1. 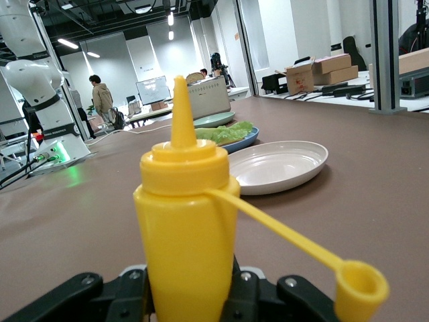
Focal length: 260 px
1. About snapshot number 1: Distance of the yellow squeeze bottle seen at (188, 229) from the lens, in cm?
8.8 cm
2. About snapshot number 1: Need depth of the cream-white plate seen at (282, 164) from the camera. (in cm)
45.9 cm
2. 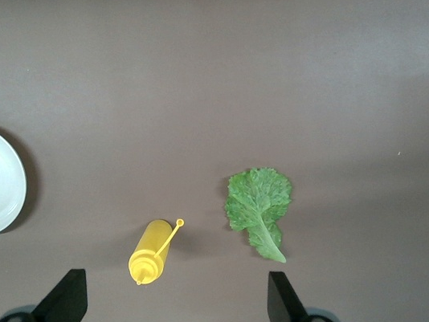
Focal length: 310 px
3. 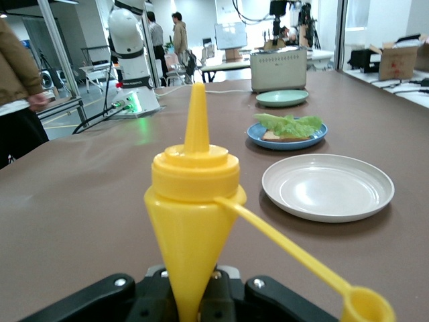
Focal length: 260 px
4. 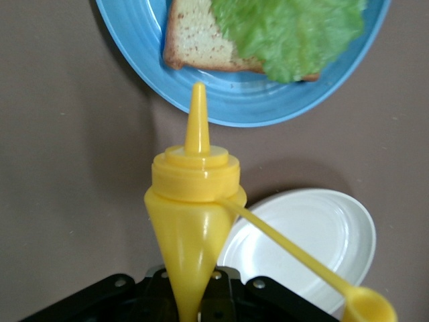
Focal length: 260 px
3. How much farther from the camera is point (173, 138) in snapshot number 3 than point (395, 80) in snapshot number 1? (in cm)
15.5 cm
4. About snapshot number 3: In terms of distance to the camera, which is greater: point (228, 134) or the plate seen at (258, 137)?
point (228, 134)
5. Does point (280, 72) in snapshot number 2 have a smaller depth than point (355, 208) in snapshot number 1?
no
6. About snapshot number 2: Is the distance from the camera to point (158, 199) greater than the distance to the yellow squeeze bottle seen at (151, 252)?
yes
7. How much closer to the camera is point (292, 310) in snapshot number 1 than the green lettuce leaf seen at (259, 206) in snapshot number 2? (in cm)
43.5 cm
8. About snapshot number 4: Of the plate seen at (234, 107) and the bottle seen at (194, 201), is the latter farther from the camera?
no
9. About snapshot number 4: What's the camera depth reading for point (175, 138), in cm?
21.5 cm
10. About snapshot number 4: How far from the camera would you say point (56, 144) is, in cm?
19.3 cm
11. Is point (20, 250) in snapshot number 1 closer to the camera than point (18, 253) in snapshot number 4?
no
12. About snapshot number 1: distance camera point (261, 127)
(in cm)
80.5 cm
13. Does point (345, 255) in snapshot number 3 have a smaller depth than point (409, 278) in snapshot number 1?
no
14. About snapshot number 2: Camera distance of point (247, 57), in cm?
52.1 cm
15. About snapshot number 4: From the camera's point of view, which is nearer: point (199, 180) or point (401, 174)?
point (199, 180)
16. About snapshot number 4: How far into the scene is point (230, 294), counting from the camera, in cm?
10.4 cm
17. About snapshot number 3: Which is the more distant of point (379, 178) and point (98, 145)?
point (98, 145)
